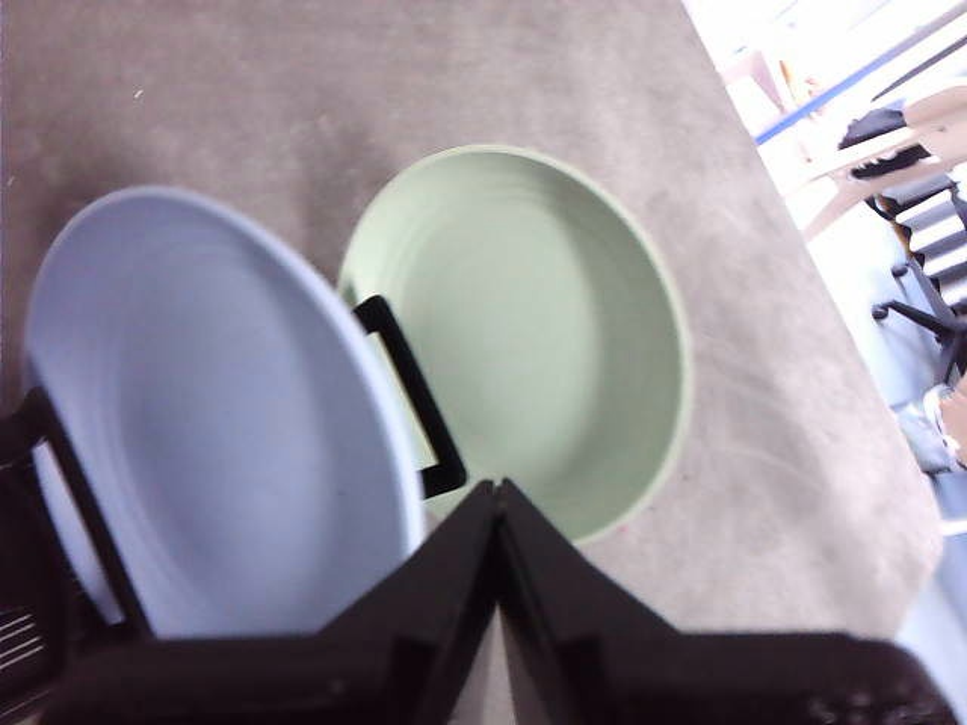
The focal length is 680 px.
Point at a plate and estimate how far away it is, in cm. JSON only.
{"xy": [525, 286], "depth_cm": 33.7}
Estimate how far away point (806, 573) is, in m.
0.605
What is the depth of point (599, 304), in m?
0.313
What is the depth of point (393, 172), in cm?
48.2
